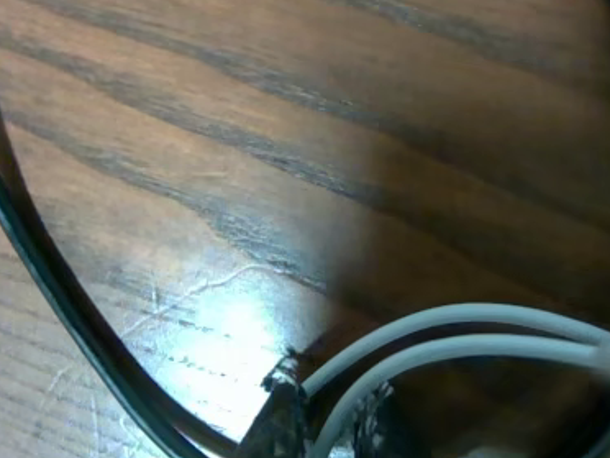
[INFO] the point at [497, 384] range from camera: 9.1 cm
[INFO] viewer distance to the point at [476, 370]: 9.1 cm
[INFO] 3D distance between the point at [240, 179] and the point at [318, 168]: 1.5 cm
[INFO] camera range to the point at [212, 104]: 9.6 cm
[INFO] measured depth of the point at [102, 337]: 10.7 cm
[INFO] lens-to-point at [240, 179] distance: 9.7 cm
